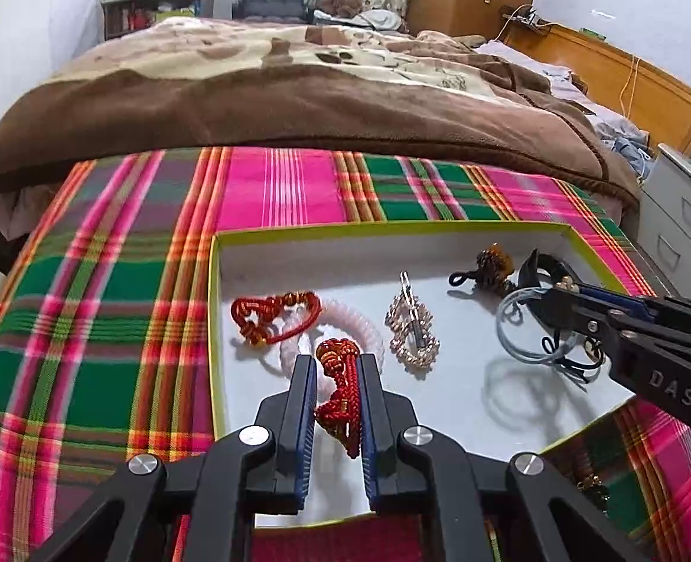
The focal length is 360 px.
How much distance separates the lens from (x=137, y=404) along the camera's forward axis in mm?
145

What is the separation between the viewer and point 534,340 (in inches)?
8.31

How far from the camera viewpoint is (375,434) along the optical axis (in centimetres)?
7.9

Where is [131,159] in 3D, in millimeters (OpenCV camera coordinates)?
(-201, -114, 286)

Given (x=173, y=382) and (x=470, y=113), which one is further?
(x=470, y=113)

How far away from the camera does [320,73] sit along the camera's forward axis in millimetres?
720

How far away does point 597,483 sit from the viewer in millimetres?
140

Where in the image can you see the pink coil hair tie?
(342, 325)

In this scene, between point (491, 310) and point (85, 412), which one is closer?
point (85, 412)

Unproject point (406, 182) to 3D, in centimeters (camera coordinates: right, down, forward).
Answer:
(5.7, -9.0, 32.4)

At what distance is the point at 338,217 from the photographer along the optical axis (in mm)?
273

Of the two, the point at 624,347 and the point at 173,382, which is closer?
the point at 624,347

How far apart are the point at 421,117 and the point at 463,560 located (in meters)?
0.73

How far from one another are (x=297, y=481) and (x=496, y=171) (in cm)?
40.4

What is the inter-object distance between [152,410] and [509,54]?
2054 millimetres

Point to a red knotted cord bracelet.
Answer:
[339, 390]

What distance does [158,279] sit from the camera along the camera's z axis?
7.91 inches

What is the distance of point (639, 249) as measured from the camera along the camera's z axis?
0.84 m

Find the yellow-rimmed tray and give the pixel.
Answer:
[573, 228]

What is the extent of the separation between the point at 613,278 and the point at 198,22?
1647mm
